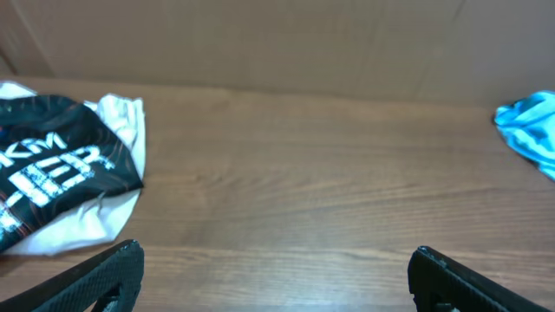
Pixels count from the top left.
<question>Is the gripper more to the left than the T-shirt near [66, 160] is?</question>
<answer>no</answer>
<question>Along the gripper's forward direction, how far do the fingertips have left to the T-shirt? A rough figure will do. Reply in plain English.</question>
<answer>Around 237 mm forward.</answer>
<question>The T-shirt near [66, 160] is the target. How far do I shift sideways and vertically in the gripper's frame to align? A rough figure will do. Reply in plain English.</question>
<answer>Shift 263 mm left and 84 mm down.</answer>
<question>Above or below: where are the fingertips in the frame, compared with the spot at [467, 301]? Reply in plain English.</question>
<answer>The fingertips appear above the spot at [467, 301] in the frame.</answer>
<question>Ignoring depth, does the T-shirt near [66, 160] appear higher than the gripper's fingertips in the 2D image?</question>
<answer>Yes.</answer>
